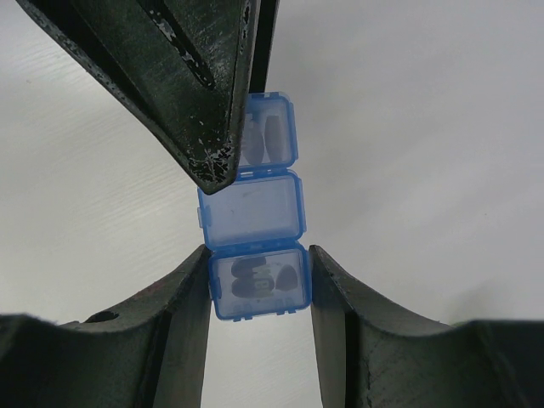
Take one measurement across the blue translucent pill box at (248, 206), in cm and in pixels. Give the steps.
Physical size ≈ 3.9 cm
Endpoints: (198, 212), (303, 201)
Size in pixels = √((303 - 198)² + (212 - 201)²) = 106 px
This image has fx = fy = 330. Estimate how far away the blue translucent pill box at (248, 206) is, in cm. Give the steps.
Depth = focal length × physical size / size in pixels = 330 × 3.9 / 106 = 12.1 cm
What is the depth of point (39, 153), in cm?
29.7
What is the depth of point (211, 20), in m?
0.085
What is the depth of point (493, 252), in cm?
34.2
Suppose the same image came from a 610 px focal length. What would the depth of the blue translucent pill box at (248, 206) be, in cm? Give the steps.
Depth = focal length × physical size / size in pixels = 610 × 3.9 / 106 = 22.4 cm
